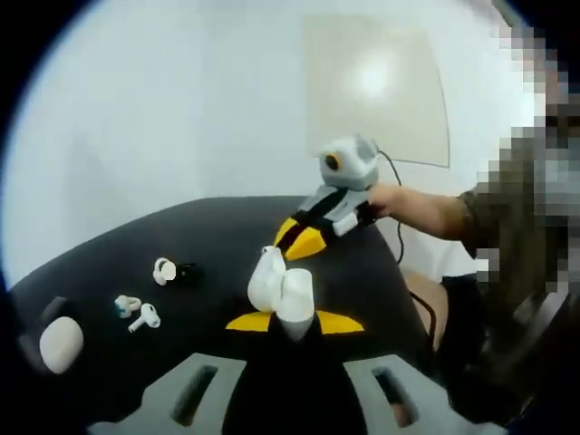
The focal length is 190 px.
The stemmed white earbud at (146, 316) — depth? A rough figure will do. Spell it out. One hundred one millimetres
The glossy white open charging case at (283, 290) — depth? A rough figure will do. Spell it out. One hundred fourteen millimetres
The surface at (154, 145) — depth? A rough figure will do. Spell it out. Five hundred twelve millimetres
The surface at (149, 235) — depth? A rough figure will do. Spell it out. Three hundred nineteen millimetres
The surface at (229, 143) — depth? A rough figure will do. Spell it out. Seven hundred six millimetres
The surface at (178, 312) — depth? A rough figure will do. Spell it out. One hundred twenty-six millimetres
